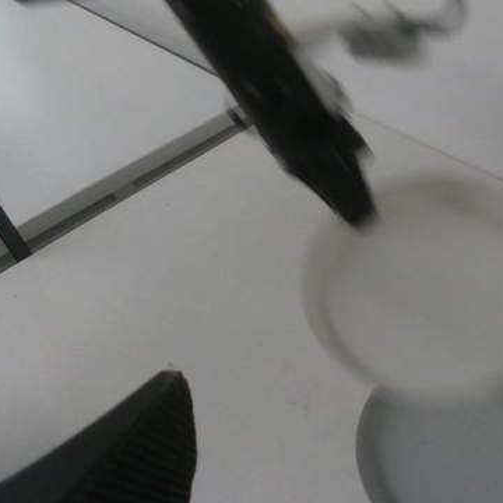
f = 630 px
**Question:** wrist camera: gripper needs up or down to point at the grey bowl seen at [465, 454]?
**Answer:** down

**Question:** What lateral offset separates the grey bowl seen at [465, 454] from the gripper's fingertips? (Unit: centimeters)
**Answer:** right by 8.3 centimetres

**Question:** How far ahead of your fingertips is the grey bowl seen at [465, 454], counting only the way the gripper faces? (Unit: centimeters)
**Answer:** 30.8 centimetres

